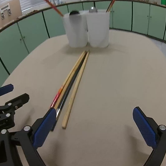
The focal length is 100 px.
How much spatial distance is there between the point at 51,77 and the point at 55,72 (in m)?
0.018

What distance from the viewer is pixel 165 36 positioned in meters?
1.195

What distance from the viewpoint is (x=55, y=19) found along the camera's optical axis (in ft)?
4.379

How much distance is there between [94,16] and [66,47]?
159mm

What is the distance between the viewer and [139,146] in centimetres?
9.4

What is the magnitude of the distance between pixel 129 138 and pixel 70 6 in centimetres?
199.7

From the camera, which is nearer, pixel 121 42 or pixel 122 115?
pixel 122 115

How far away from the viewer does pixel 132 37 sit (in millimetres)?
321

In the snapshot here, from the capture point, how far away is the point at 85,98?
17.1 cm

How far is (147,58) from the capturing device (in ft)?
0.715

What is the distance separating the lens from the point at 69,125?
141 mm

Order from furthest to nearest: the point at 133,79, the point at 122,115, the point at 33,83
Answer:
the point at 33,83
the point at 133,79
the point at 122,115

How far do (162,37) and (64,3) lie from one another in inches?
92.32

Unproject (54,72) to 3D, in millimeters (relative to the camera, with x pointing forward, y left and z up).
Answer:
(244, 74, 26)

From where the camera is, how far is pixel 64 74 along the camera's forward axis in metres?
0.232

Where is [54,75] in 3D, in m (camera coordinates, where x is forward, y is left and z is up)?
(0.236, 0.073, 0.019)

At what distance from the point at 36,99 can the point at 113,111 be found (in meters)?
0.159

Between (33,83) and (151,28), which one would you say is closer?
(33,83)

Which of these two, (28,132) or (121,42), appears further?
(121,42)

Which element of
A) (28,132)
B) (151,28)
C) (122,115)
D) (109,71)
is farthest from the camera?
(151,28)

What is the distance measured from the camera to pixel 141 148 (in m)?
0.091

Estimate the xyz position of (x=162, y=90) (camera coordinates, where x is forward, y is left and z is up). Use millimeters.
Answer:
(143, -157, -17)

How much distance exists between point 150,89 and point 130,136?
10.1 centimetres
